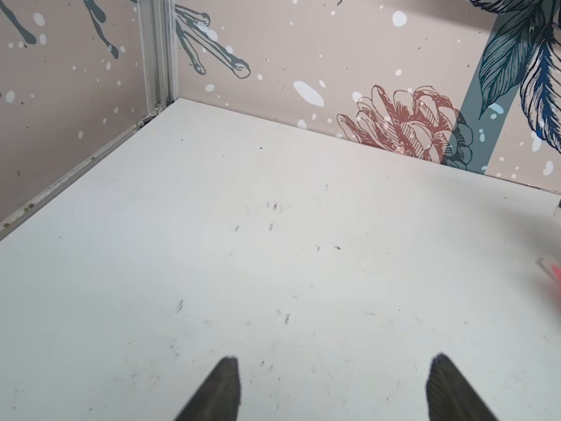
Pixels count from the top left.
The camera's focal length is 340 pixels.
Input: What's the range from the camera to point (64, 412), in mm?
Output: 276
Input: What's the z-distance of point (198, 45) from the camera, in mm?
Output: 620
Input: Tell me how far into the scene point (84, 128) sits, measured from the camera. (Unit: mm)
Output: 538
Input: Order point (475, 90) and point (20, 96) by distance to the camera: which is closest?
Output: point (20, 96)
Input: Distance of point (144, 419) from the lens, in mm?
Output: 275
